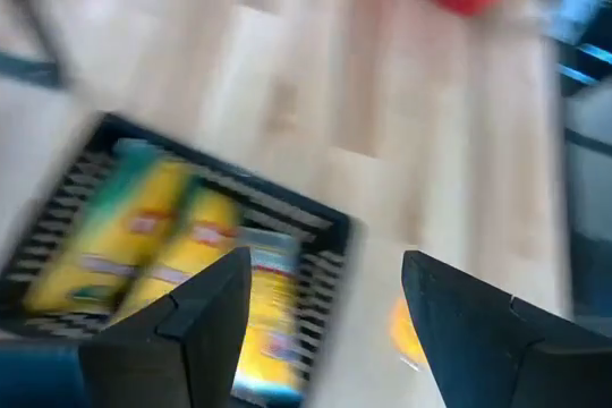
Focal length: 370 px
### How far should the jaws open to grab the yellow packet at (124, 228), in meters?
roughly 0.036 m

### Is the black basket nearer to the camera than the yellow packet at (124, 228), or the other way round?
the yellow packet

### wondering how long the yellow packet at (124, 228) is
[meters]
roughly 0.091 m

